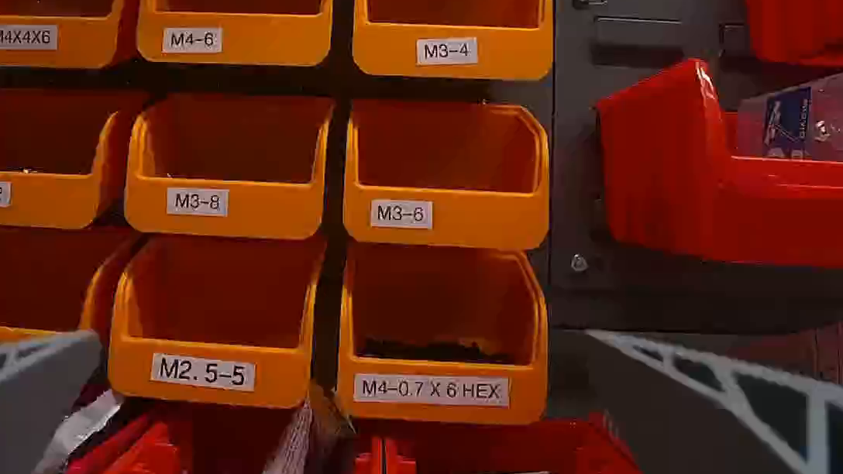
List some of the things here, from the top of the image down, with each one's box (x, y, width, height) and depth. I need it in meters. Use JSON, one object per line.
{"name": "orange plastic bin", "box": [126, 94, 208, 145], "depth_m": 0.394}
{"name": "orange plastic bin", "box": [344, 100, 206, 150], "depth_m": 0.393}
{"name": "orange plastic bin", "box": [108, 236, 217, 171], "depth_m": 0.375}
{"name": "orange plastic bin", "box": [336, 243, 213, 181], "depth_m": 0.377}

